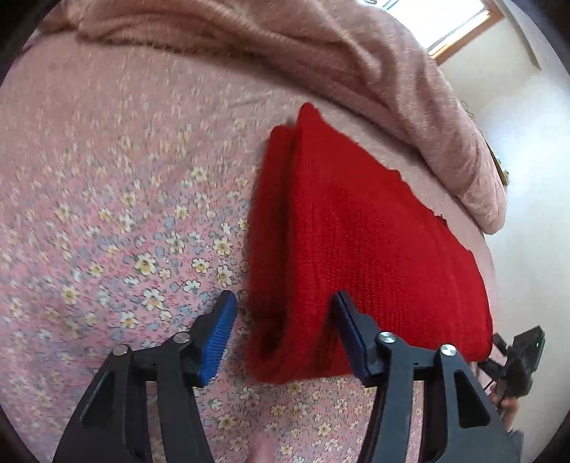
Say the depth of pixel (115, 150). Give it in inches. Round it.
=> around 4 inches
Looking at this photo, is pixel (460, 140) farther from the camera than pixel (291, 69)? Reply YES or NO.
=> YES
please estimate depth for pixel (409, 199)
Give it in inches. Round it.
=> around 9 inches
